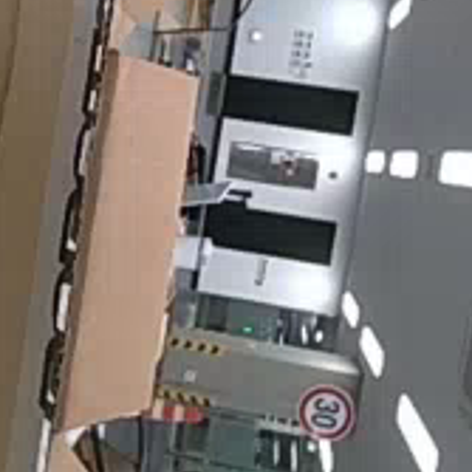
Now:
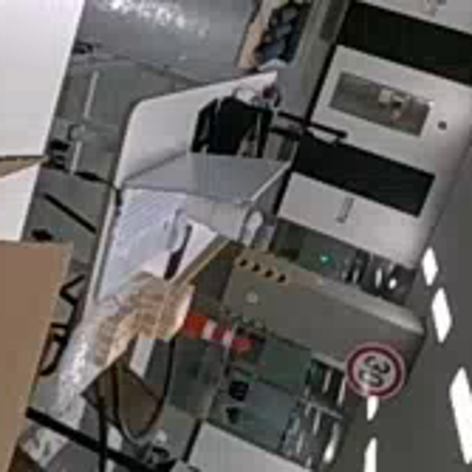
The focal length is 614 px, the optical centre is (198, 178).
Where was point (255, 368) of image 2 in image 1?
[204, 454]
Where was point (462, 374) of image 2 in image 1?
[405, 399]
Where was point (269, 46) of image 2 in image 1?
hidden
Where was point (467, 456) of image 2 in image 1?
out of view
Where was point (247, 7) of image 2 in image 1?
hidden
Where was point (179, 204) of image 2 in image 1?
hidden
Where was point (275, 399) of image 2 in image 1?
out of view
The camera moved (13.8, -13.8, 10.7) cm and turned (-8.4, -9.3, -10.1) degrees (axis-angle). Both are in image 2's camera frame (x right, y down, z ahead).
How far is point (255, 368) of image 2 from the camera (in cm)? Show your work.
Match in image 1: (204, 454)
Lens distortion: small
With the camera's turn undone = (204, 454) rotated by (8.4, 9.3, 10.1) degrees = (262, 359)
Shift in y = 359 - 368 = -9 px, too small to triangulate
Depth ≈ 1156.0 cm
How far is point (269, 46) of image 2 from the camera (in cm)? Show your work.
Match in image 1: hidden, so can't triangulate
Depth ≈ 507.9 cm
